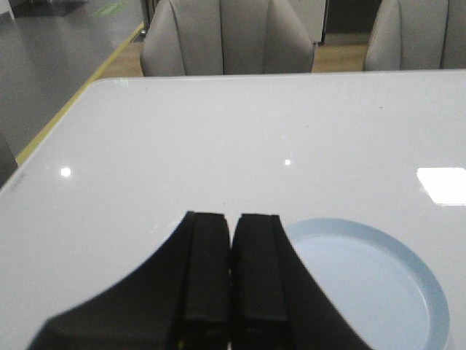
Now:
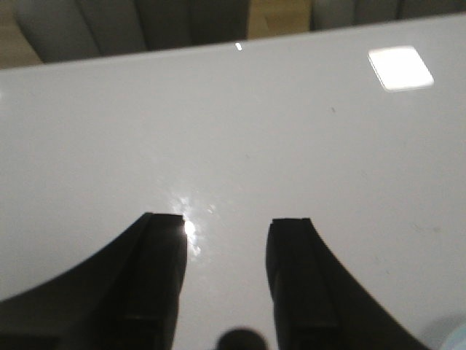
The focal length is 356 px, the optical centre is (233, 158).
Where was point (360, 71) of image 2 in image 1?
[404, 86]
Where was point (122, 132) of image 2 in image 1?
[208, 108]
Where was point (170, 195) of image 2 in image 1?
[243, 141]
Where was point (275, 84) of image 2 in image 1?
[331, 90]
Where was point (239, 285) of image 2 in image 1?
[298, 191]
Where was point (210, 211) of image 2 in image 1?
[275, 151]
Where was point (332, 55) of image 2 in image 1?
[380, 77]
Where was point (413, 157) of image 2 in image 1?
[453, 133]
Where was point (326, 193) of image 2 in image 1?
[375, 148]
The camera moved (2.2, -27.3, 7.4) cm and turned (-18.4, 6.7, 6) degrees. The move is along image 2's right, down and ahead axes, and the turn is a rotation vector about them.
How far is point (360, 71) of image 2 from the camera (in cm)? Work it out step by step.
Match in image 1: (404, 86)
Lens distortion: small
Corrected for the turn = (404, 86) rotated by (18.4, -6.7, -6) degrees = (359, -57)
Shift in y = -57 - 71 = -128 px
Pixels from centre = -57 - 158 = -215 px
Depth = (focal length · move down - pixels from centre · move ahead) / shift = (356 · (-27.3) - (-215) · 7.4) / (-128) = (-9718.8 - (-1591)) / (-128) = -8127.8 / (-128) = 63.5 cm
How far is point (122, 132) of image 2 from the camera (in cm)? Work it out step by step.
Match in image 1: (208, 108)
Lens distortion: small
Corrected for the turn = (208, 108) rotated by (18.4, -6.7, -6) degrees = (148, -15)
Shift in y = -15 - 132 = -147 px
Pixels from centre = -15 - 158 = -173 px
Depth = (focal length · move down - pixels from centre · move ahead) / shift = (356 · (-27.3) - (-173) · 7.4) / (-147) = (-9718.8 - (-1280.2)) / (-147) = -8438.6 / (-147) = 57.4 cm
